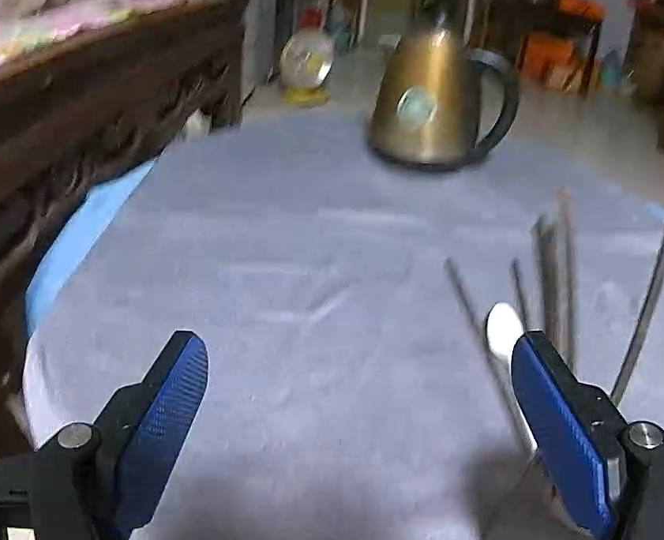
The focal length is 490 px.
The z-distance from the camera to the surface at <111, 104> is 0.533 m.
The picture puts the surface at <497, 512> at a depth of 0.265 m.
The camera is separated from the surface at <318, 455> by 0.312 m.
From where the picture was taken, the surface at <622, 208> is about 0.632 m away.
